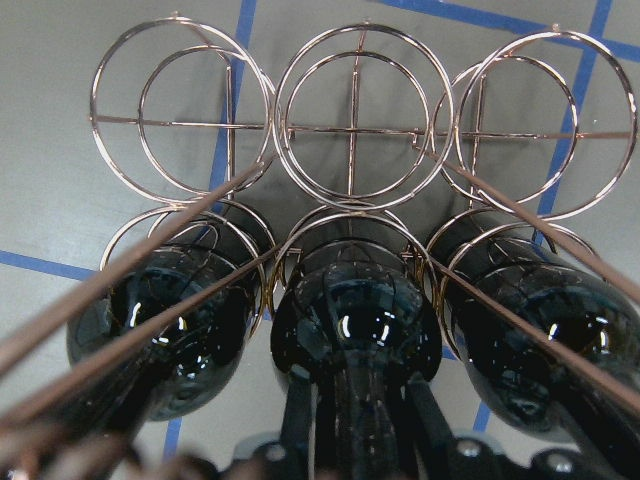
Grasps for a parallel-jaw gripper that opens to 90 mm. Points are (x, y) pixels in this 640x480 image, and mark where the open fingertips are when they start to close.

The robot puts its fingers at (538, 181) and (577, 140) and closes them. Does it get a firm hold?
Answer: No

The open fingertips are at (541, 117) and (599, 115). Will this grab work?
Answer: Yes

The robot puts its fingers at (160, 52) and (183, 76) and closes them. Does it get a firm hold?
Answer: Yes

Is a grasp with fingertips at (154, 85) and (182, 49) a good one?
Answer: No

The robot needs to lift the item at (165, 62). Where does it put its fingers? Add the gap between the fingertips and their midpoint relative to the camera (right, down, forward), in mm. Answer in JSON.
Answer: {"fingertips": [[159, 48], [184, 79]], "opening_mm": 26, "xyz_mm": [-106, -120, 320]}

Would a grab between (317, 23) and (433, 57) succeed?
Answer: Yes

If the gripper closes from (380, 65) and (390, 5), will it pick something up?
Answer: Yes

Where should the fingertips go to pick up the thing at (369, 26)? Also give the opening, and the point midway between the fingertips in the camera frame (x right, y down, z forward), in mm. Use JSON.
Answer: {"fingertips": [[371, 55], [381, 13]], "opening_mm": 28, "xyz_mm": [34, -136, 310]}

